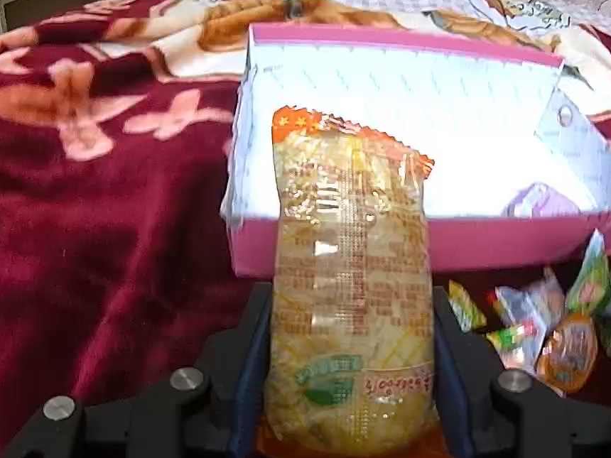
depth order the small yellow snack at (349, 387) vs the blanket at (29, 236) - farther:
the blanket
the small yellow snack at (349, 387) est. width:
3.7 cm
